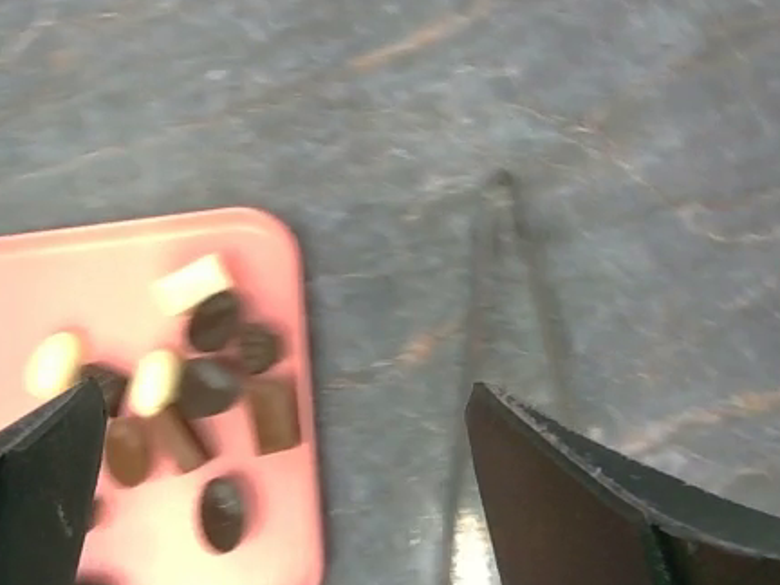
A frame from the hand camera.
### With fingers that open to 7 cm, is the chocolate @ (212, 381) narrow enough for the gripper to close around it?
yes

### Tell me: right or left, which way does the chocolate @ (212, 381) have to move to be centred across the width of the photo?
right

